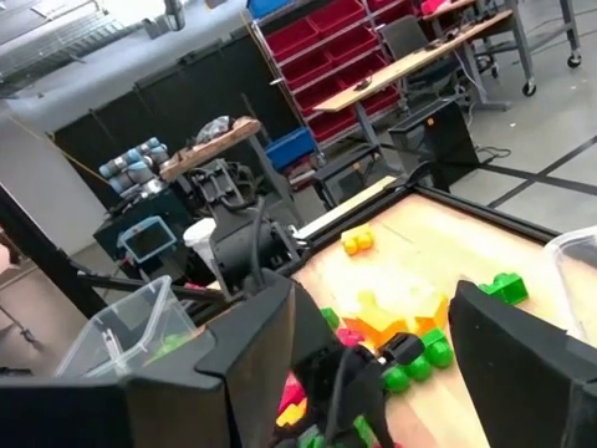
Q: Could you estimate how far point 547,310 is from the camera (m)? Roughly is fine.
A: Around 0.5 m.
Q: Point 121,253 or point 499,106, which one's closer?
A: Point 121,253.
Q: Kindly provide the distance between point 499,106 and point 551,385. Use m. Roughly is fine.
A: Around 4.1 m.
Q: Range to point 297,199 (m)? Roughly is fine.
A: Around 3.8 m.
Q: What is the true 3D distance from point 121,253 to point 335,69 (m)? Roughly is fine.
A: Around 2.9 m.
